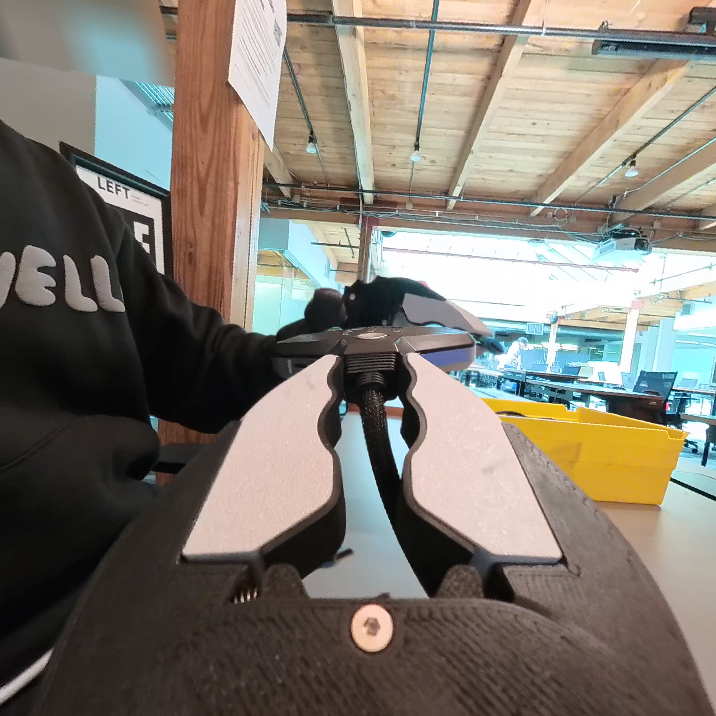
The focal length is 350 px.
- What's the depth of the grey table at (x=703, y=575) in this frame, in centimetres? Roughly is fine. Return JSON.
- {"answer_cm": 28}
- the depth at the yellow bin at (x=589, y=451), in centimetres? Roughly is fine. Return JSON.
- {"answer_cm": 42}
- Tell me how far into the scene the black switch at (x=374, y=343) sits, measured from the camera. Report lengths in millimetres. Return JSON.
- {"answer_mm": 145}
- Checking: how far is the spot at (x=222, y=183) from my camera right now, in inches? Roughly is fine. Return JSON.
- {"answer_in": 37}
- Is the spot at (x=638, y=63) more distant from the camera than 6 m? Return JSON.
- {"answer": false}
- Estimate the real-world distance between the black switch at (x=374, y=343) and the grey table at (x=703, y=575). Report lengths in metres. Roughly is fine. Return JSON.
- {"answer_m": 0.38}
